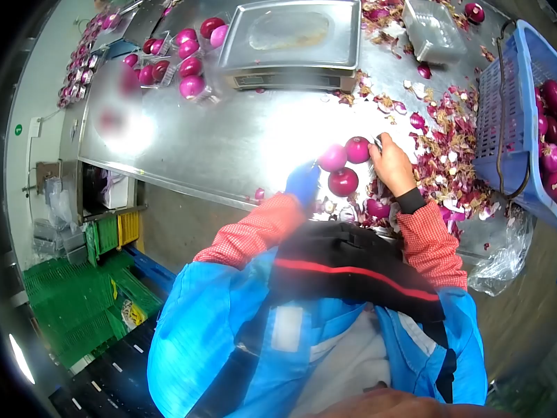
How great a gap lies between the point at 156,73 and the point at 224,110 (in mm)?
324

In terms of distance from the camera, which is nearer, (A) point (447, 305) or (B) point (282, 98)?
(A) point (447, 305)

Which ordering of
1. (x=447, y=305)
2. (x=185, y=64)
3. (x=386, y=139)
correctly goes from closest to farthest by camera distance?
(x=447, y=305) < (x=386, y=139) < (x=185, y=64)

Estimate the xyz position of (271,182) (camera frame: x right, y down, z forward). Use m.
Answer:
(-0.019, -0.069, 0.562)

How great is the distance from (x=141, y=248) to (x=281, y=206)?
200.3cm

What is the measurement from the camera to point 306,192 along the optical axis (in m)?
0.449

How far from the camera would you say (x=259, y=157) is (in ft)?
1.837

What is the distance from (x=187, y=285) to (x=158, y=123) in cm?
66.0

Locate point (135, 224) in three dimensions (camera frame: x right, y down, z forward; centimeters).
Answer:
(-139.8, 14.7, 173.9)

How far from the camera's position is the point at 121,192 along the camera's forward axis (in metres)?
1.447

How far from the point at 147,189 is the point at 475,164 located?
219.3cm

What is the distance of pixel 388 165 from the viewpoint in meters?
0.353

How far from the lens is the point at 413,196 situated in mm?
337

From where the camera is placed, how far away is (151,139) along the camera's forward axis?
0.671m

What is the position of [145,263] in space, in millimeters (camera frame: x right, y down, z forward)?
(-1265, 500, 1682)

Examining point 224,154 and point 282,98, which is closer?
point 282,98

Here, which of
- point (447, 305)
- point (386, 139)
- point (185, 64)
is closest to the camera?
point (447, 305)

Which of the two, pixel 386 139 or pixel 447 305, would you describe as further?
pixel 386 139

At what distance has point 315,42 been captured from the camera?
36.0cm

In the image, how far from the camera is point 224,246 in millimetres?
374

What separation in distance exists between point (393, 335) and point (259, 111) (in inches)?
22.27

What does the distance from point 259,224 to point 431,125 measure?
482 millimetres

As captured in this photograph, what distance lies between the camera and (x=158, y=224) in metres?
1.696
